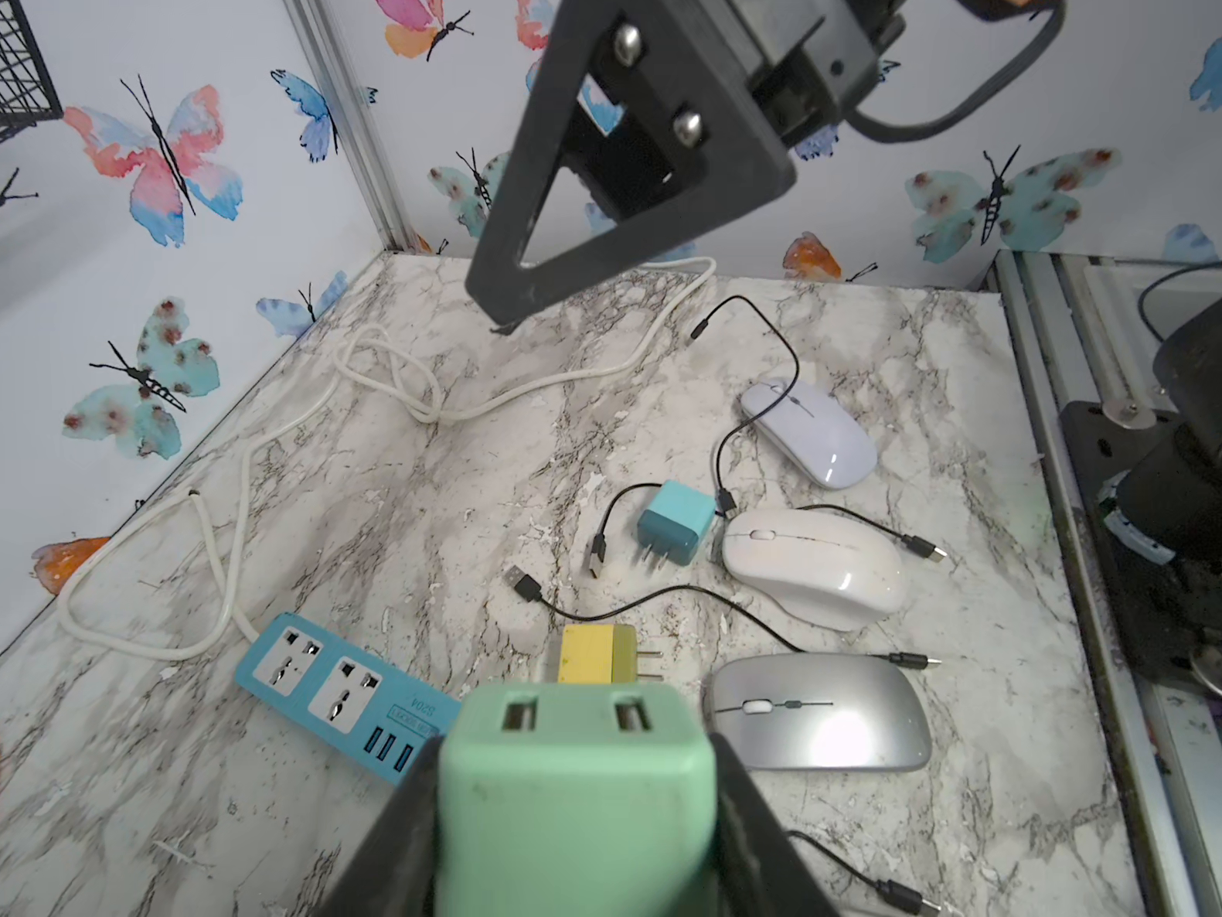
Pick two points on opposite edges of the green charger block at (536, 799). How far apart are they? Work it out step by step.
Real size ≈ 3.9 cm
Edge pixels: (437, 799), (716, 799)
Apparent size = 716 − 437 = 279 px
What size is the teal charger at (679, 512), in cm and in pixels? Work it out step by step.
Real size ≈ 5.0 cm
Edge pixels: (660, 555), (690, 488)
Apparent size = √((690 − 660)² + (555 − 488)²) = 73 px
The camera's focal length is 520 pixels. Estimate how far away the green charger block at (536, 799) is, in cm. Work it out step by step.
Depth = focal length × real size ÷ apparent size = 520 × 3.9 ÷ 279 = 7.3 cm
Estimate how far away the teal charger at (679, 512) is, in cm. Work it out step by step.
Depth = focal length × real size ÷ apparent size = 520 × 5.0 ÷ 73 = 35.6 cm
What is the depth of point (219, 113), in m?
0.517
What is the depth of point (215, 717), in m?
0.342
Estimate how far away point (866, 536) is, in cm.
32.9
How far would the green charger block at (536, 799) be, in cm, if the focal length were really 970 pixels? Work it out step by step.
Depth = focal length × real size ÷ apparent size = 970 × 3.9 ÷ 279 = 13.6 cm
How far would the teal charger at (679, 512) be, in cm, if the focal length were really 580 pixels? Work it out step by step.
Depth = focal length × real size ÷ apparent size = 580 × 5.0 ÷ 73 = 39.7 cm
